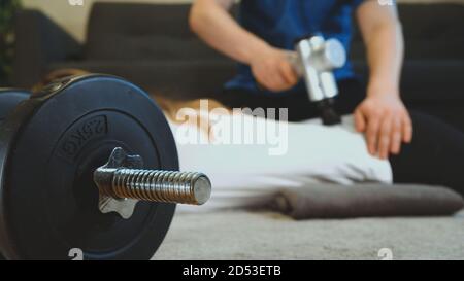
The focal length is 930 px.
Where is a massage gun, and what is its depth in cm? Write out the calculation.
Pixel: (320, 72)
Opposite edges: (315, 35), (329, 125)
Size in pixels = sqrt((329 - 315)**2 + (125 - 35)**2) = 91 px
Real size ~ 23.0 cm
Distance from the camera = focal length * real size / size in pixels = 930 * 23.0 / 91 = 235.1 cm
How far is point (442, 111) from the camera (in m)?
3.256
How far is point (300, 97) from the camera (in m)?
2.593
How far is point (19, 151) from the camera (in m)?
1.446
